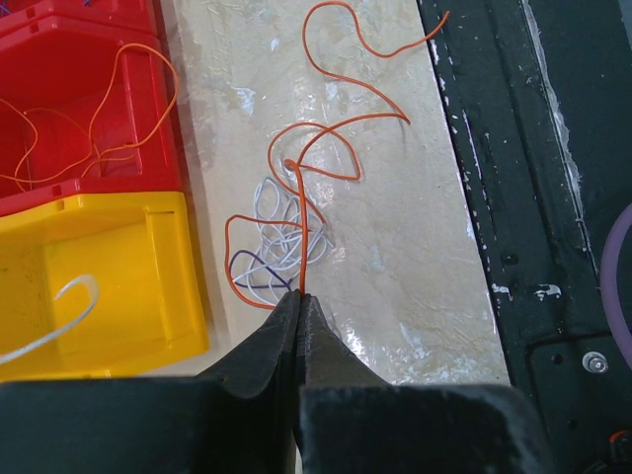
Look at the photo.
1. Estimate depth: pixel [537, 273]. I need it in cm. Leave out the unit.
24.6
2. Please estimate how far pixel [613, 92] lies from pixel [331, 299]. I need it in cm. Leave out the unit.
22.4
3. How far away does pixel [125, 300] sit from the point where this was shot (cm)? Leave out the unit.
32.3
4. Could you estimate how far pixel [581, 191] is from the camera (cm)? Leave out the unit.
23.8
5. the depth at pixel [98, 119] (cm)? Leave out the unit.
32.9
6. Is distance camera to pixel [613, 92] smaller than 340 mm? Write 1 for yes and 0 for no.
1
